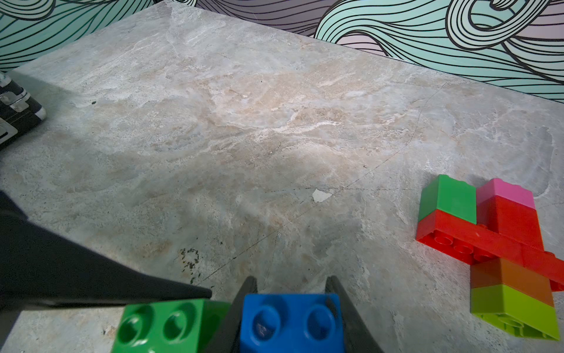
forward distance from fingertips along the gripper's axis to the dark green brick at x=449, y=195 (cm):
9.3
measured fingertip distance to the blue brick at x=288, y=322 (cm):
3.9
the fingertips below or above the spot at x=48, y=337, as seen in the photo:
above
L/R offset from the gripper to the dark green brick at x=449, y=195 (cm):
right by 14.7
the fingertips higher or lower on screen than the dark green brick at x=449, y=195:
lower
